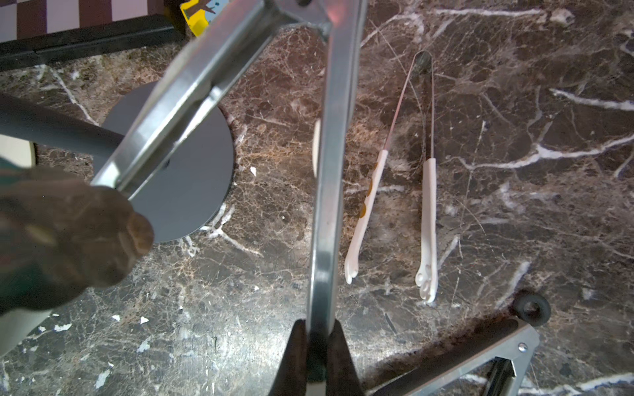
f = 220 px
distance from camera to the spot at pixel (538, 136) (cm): 17.6
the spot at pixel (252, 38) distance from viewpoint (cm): 7.2
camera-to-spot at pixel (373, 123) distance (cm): 19.0
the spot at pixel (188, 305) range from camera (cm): 20.1
